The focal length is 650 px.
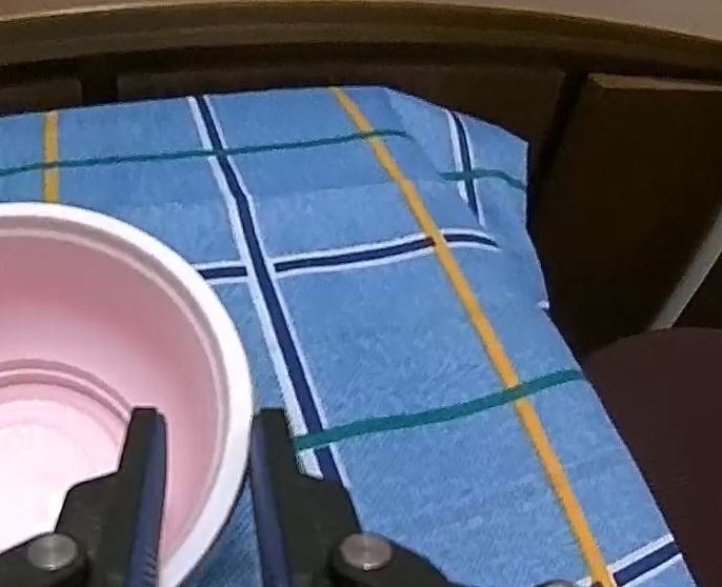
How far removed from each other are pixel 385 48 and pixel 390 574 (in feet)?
1.182

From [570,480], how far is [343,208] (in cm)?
14.9

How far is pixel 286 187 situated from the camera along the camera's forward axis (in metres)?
0.285

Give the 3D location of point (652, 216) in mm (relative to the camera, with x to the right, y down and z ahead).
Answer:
(312, -75, 629)

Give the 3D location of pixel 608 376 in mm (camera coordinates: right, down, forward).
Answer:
(184, 60, 446)

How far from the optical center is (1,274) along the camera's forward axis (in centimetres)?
15.1

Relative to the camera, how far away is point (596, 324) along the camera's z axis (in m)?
0.754

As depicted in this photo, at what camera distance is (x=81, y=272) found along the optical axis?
0.154m

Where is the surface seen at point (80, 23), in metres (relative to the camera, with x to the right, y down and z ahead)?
(-0.143, -0.145, 0.297)

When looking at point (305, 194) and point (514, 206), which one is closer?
point (305, 194)

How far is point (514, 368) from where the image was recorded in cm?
24.3

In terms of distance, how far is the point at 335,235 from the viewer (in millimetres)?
272

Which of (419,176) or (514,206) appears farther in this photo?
(514,206)

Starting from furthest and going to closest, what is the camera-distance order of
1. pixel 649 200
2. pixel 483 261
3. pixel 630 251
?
pixel 630 251 > pixel 649 200 > pixel 483 261

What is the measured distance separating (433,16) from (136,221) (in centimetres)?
23.8

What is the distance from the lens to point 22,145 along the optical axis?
27.4cm

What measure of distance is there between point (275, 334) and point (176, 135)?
0.424 feet

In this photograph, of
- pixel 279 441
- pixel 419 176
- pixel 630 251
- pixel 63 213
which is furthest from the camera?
pixel 630 251

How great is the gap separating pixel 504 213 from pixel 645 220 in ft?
1.155

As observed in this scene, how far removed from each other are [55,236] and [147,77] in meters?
0.222

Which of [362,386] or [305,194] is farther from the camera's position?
[305,194]

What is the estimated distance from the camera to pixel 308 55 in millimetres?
367

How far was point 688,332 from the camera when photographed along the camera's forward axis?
498mm
